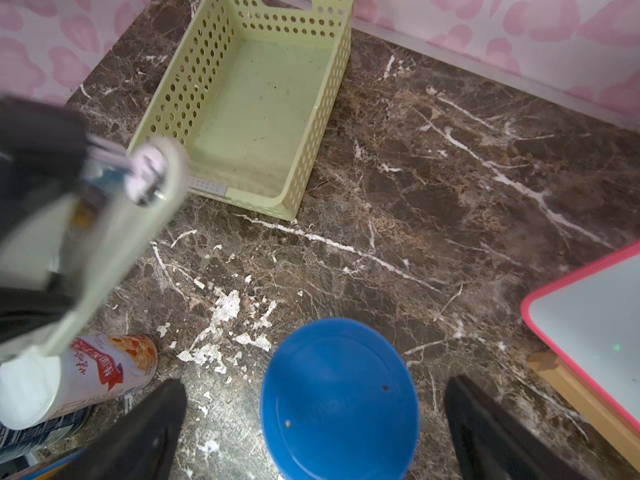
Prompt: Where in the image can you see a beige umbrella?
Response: I can't answer that: there isn't a beige umbrella in the photo.

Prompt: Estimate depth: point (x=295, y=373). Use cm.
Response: 12.0cm, roughly.

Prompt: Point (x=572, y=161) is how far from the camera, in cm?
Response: Roughly 33.2cm.

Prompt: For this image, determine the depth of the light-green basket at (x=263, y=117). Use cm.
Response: It's about 40.7cm away.

